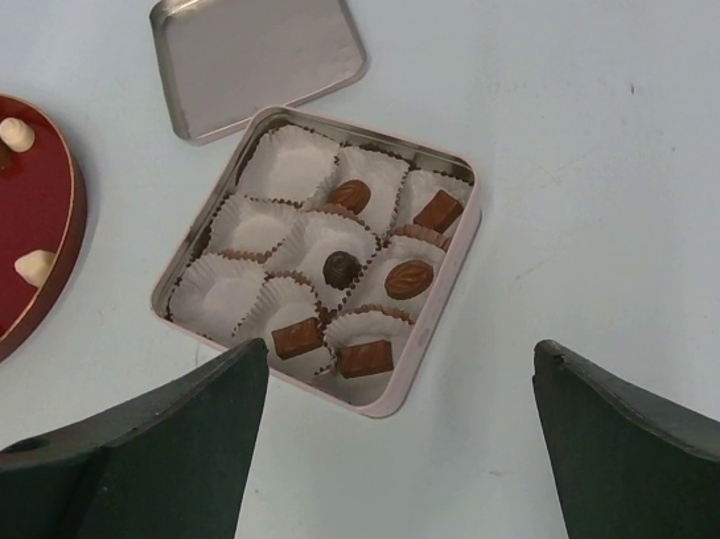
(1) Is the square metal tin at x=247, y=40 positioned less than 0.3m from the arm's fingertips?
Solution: no
